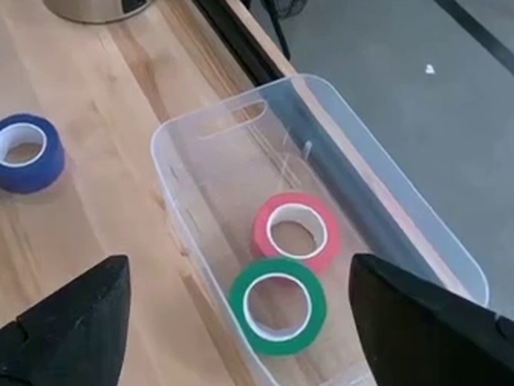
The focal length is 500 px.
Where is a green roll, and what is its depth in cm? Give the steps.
Position in the image: (271, 342)
Endpoints: (257, 260), (301, 349)
Apparent size = √((301 − 257)² + (349 − 260)²) = 99 px
Actual size ≈ 6.1 cm
Distance from the camera = focal length × actual size ÷ apparent size = 500 × 6.1 ÷ 99 = 30.8 cm
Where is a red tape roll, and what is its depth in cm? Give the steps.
Position in the image: (299, 209)
Endpoints: (256, 218), (339, 240)
Apparent size = √((339 − 256)² + (240 − 218)²) = 86 px
Actual size ≈ 6.0 cm
Distance from the camera = focal length × actual size ÷ apparent size = 500 × 6.0 ÷ 86 = 34.9 cm
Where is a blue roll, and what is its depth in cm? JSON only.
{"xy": [23, 178], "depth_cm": 37.8}
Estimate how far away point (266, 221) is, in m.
0.35
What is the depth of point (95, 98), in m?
0.45
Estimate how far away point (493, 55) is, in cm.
170.7
